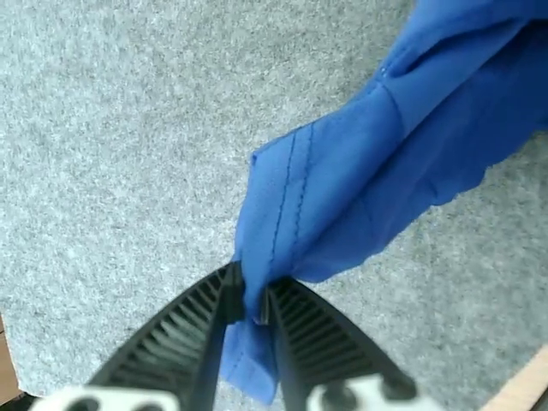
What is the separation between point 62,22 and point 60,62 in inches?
1.08

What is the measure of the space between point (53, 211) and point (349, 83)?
0.25 metres

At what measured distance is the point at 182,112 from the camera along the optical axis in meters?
0.25

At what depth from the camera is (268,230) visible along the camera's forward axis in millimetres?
118

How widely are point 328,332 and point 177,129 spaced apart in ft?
0.64

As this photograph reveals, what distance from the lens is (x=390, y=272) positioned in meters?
0.22

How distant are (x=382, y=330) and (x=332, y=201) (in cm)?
13.8

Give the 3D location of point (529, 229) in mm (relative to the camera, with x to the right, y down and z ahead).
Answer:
(123, 11, 185)

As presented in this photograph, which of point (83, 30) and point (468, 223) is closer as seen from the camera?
point (468, 223)

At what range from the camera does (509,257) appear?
0.625ft

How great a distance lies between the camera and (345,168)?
0.11 m

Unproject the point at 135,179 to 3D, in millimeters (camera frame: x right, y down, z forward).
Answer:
(-97, -19, 276)

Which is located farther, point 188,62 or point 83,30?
point 83,30

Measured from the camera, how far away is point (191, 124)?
251 millimetres

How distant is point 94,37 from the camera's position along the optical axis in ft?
0.89

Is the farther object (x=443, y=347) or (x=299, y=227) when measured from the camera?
(x=443, y=347)

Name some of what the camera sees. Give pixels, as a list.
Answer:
- blue shirt [360, 188]

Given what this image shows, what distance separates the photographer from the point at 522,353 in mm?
192
